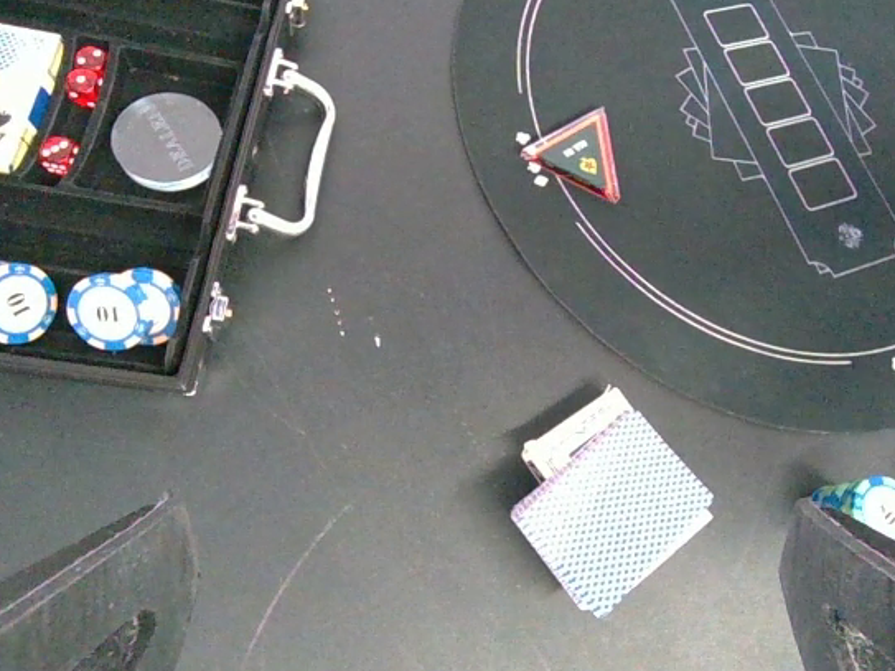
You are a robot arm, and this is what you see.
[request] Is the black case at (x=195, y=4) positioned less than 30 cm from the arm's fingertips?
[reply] Nope
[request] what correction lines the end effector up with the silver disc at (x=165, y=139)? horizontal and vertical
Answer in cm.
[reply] left by 19.0; up by 0.4
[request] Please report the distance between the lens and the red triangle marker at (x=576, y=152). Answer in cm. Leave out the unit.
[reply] 42.9
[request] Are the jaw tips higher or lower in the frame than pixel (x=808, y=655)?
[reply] Higher
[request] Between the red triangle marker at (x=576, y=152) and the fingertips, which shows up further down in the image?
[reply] The fingertips
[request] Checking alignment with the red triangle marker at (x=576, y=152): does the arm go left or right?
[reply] right
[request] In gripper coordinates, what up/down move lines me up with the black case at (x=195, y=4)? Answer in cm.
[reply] up by 7.5
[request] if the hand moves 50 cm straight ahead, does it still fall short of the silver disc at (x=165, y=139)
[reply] Nope
